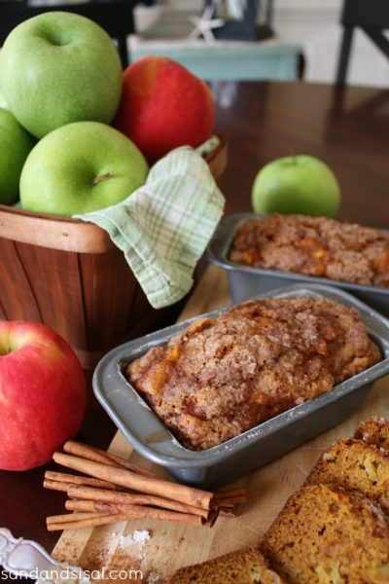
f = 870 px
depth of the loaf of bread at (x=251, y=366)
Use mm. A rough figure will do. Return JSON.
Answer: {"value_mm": 448}
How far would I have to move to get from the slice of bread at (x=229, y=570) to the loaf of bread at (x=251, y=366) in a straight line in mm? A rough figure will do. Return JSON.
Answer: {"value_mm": 103}
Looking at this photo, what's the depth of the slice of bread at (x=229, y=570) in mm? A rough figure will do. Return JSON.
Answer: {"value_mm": 400}
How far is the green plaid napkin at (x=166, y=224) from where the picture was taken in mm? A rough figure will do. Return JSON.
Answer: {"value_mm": 519}
